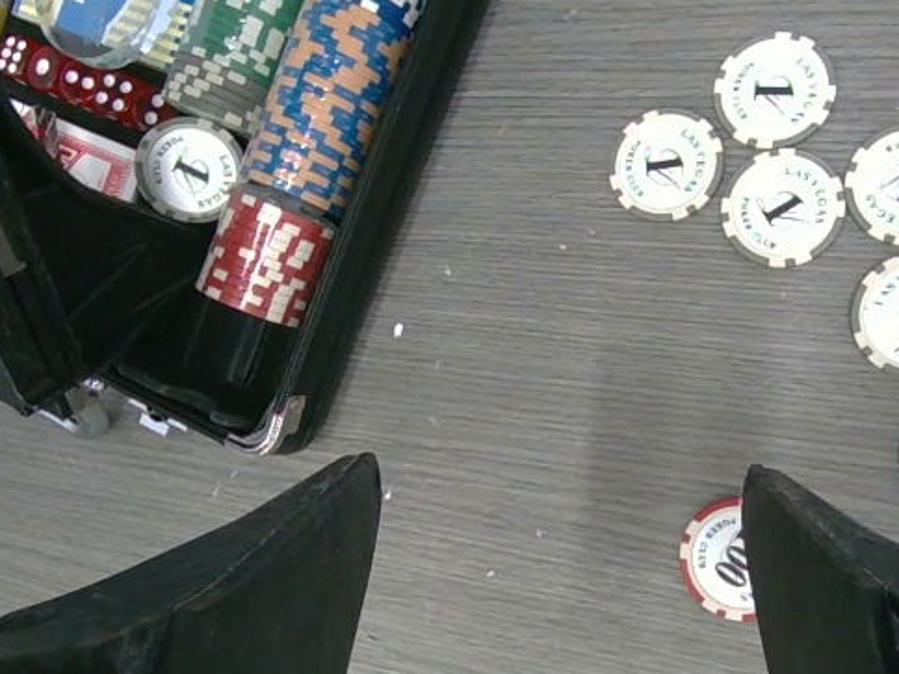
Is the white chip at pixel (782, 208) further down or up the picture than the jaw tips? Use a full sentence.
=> The white chip at pixel (782, 208) is further up in the picture.
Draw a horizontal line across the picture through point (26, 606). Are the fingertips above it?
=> Yes.
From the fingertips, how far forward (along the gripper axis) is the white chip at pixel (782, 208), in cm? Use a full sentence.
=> The fingertips would draw level with the white chip at pixel (782, 208) after a forward move of 13.3cm.
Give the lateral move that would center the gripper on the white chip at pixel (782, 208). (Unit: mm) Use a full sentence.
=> Relative to the jaws, the side-to-side position of the white chip at pixel (782, 208) is 72mm right.
